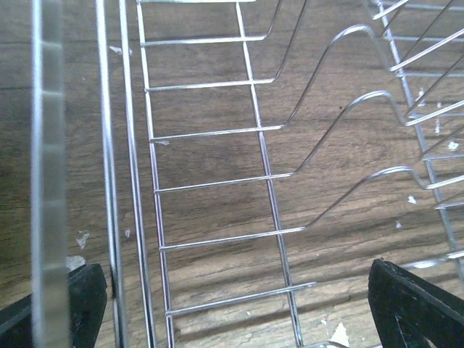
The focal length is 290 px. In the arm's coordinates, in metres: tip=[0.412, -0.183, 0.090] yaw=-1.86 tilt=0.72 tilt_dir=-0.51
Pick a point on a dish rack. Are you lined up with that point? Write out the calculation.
Dish rack: at (403, 61)
Where the gripper would land if it went straight down: (211, 268)
Error right in the image ≈ 0.158 m
Error up in the image ≈ 0.163 m
Image right, in the arm's axes = (cos(yaw), sin(yaw)) = (cos(-1.86), sin(-1.86)) = (-0.285, -0.958)
Image up, in the arm's axes = (-sin(yaw), cos(yaw)) = (0.958, -0.285)
Move = error right × image right + error up × image up = 0.158 × (-0.285, -0.958) + 0.163 × (0.958, -0.285) = (0.111, -0.198) m
Target = tip + move = (0.412, -0.183) + (0.111, -0.198) = (0.523, -0.381) m
Distance to move = √(0.111² + (-0.198)²) = 0.227 m
Lined up (within 0.02 m)? 0.227 ≥ 0.02, so no
